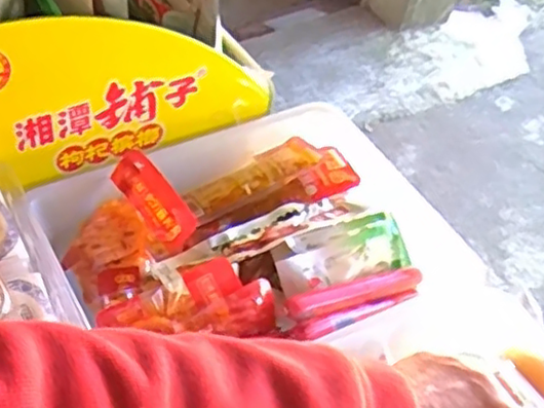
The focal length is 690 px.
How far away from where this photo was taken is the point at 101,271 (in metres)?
0.582

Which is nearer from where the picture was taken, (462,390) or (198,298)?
(462,390)

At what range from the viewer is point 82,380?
268mm

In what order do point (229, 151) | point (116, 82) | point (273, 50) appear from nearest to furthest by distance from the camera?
point (116, 82) < point (229, 151) < point (273, 50)

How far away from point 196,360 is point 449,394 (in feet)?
0.531

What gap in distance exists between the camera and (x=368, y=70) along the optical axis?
2.818 metres

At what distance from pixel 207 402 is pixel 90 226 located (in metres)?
0.330

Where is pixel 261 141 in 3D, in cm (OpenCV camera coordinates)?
(-1.2, -6.2, 70.4)

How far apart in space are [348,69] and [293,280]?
228.0 cm

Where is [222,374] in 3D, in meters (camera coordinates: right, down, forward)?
(-0.023, 0.079, 0.314)

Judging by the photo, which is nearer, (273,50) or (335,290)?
(335,290)

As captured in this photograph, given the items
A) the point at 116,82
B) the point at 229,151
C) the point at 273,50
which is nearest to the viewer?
the point at 116,82

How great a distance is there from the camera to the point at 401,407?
0.369 m

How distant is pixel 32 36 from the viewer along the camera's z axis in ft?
1.649

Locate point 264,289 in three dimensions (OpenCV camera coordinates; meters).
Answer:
(-0.007, 0.068, 0.552)

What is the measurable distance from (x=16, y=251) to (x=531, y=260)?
197.1 centimetres

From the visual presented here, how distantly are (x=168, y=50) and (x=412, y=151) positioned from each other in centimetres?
199.9

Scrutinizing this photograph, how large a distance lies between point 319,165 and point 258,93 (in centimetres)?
9.2

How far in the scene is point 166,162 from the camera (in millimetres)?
668

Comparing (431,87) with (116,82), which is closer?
(116,82)

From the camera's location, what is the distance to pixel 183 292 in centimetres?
52.3

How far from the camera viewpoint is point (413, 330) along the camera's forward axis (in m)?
0.556

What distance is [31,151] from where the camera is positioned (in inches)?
22.53
